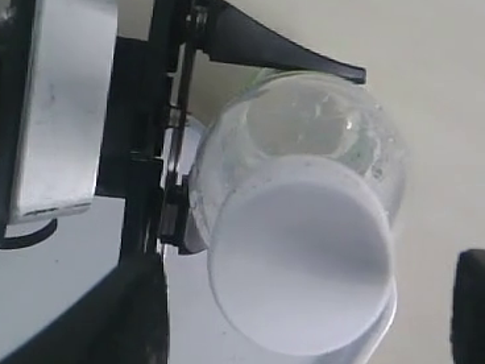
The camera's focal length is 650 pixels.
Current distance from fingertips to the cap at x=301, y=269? 1.3 cm
